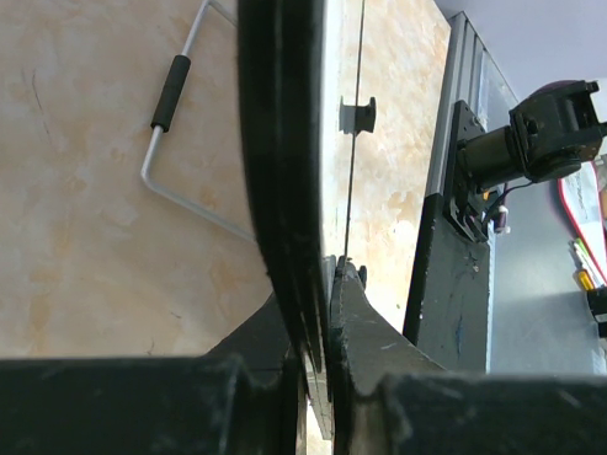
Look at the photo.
Which one's further back, the point at x=589, y=126 or the point at x=501, y=84?
[a] the point at x=501, y=84
[b] the point at x=589, y=126
=> [a] the point at x=501, y=84
Who's farther from the camera here, the point at x=314, y=235 or the point at x=113, y=342?
[a] the point at x=314, y=235
[b] the point at x=113, y=342
=> [b] the point at x=113, y=342
How far off is the point at x=416, y=215 from whoever took this picture?
[a] 46.4 cm
[b] 98.1 cm
=> [a] 46.4 cm
Would the point at x=154, y=149 be farther from the viewpoint than the point at x=11, y=265?
[a] Yes
[b] No
=> [a] Yes
In the actual world, the point at x=501, y=84 is how far from the point at x=113, y=342?
[a] 238.8 cm
[b] 162.6 cm
[c] 110.7 cm
[d] 75.3 cm
=> [d] 75.3 cm
